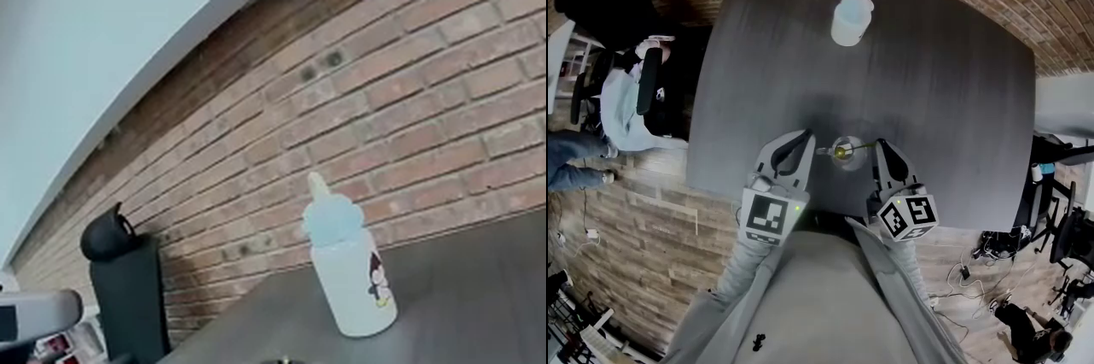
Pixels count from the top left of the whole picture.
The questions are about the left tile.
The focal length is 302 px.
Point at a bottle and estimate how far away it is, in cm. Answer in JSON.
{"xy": [344, 262], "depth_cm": 36.0}
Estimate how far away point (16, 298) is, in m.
0.126
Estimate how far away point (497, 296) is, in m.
0.327
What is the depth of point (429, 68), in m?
0.537
